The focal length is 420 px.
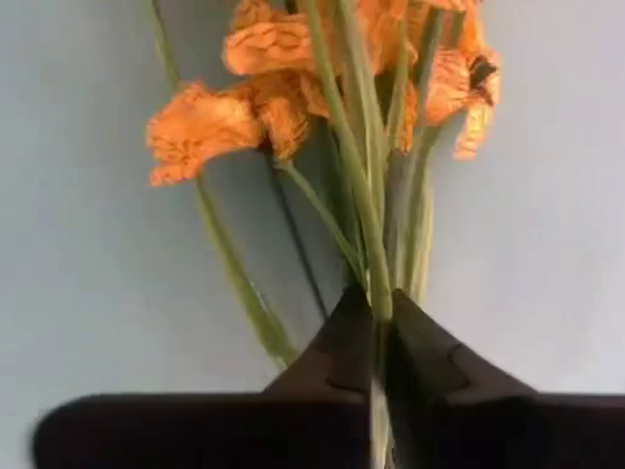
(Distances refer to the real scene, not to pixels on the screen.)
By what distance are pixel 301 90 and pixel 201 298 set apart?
0.209ft

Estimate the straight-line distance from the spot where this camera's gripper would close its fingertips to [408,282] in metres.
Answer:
0.014

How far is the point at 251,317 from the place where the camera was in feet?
0.418

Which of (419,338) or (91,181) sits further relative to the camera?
(91,181)

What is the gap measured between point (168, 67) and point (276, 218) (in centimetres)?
4.7

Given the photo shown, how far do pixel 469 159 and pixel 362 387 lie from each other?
73 millimetres

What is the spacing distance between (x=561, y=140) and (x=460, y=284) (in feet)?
0.159

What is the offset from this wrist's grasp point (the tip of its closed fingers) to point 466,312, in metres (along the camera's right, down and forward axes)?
(0.030, 0.005, 0.017)

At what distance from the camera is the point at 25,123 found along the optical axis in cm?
10.3

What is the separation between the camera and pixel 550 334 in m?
0.130

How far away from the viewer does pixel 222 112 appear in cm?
9.3

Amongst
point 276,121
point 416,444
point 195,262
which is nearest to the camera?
point 416,444

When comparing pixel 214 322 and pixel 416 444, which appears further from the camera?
pixel 214 322

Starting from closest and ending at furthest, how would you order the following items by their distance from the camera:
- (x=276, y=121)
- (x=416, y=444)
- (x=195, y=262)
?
(x=416, y=444)
(x=276, y=121)
(x=195, y=262)

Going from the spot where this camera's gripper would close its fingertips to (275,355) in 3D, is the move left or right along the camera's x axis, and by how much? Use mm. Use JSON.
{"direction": "left", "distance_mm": 28}

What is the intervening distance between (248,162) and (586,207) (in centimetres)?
9.7

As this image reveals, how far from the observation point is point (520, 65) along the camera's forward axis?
104mm

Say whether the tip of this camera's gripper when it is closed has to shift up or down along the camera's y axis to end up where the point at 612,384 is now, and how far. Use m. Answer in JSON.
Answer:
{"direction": "down", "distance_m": 0.033}

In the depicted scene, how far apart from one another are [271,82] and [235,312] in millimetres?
65

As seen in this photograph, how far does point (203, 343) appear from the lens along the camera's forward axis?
0.411 feet

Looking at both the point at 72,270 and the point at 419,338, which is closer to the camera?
the point at 419,338

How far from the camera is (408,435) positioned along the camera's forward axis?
0.073 m

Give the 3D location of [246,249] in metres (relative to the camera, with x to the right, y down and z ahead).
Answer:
(-0.019, 0.004, 0.124)

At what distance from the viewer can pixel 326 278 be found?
12.5 cm

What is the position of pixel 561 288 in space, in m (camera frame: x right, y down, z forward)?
(0.076, 0.017, 0.125)

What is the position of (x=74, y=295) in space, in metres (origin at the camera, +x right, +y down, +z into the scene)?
(-0.064, 0.016, 0.118)

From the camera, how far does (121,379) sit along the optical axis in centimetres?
12.7
